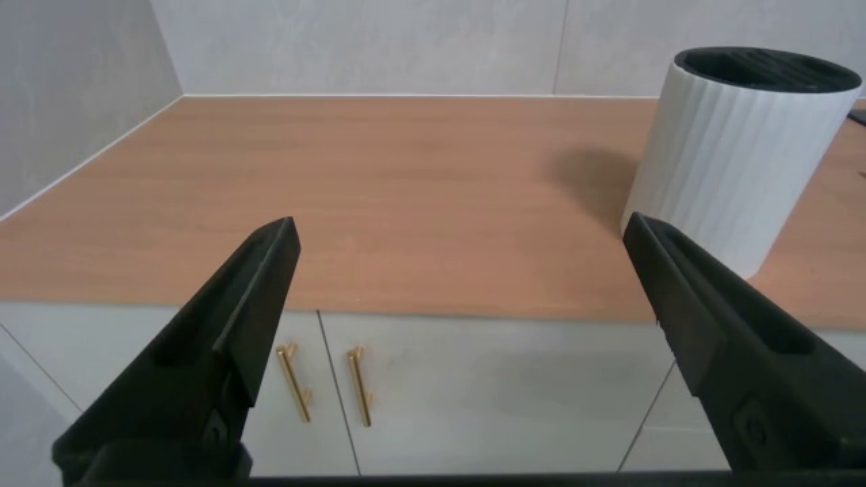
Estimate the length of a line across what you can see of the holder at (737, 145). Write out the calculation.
Physical size ~ 14.0 cm
Opposite edges: (657, 109), (808, 178)
Apparent size = sqrt((808 - 657)**2 + (178 - 109)**2) = 166 px
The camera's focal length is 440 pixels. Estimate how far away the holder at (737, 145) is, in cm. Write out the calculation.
Distance = focal length * physical size / apparent size = 440 * 14.0 / 166 = 37.1 cm
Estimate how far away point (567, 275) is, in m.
0.455
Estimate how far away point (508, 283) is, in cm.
44.7
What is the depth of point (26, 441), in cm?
60.2
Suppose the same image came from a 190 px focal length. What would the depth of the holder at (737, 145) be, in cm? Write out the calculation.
Distance = focal length * physical size / apparent size = 190 * 14.0 / 166 = 16.0 cm
